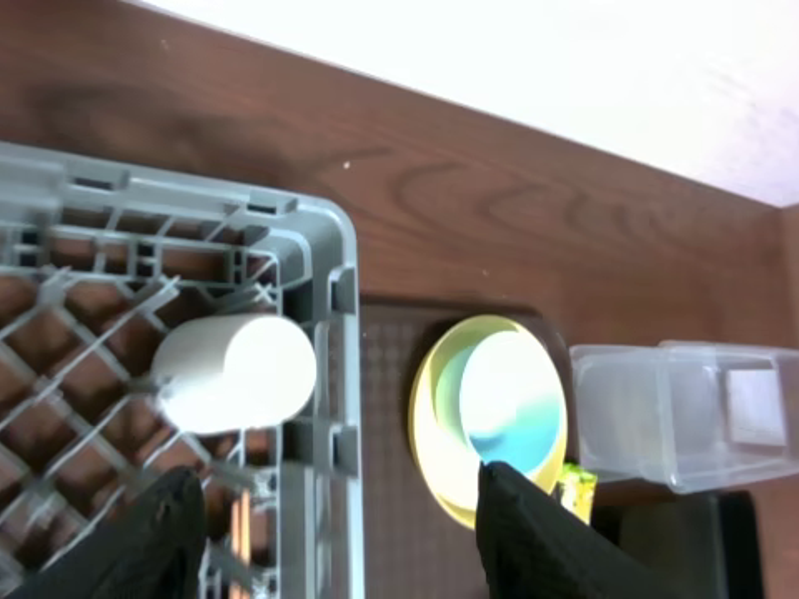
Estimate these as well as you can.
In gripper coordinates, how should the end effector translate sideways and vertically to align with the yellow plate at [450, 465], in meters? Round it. 0.10 m to the right, 0.25 m down
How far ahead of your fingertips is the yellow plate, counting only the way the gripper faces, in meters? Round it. 0.28 m
